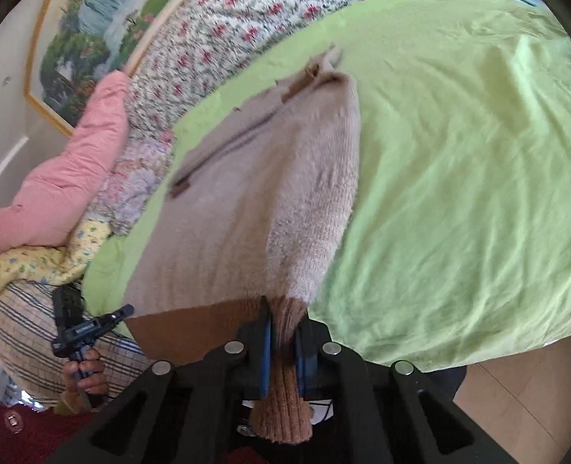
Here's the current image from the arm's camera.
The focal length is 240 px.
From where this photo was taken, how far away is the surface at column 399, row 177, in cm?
Approximately 11cm.
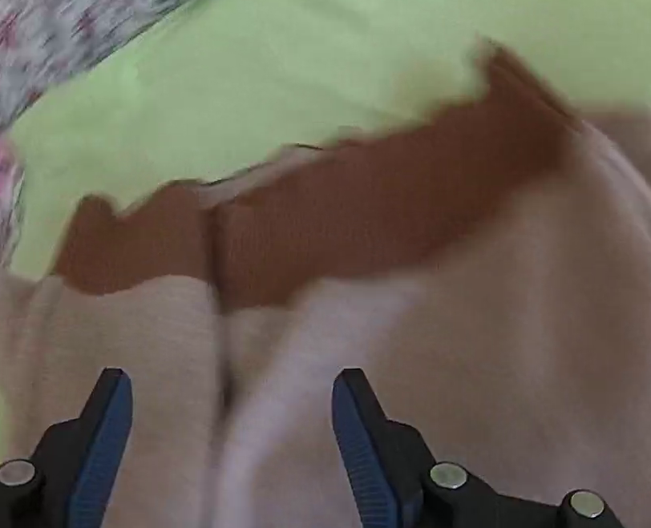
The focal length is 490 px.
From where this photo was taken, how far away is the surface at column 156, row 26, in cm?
Approximately 41cm.
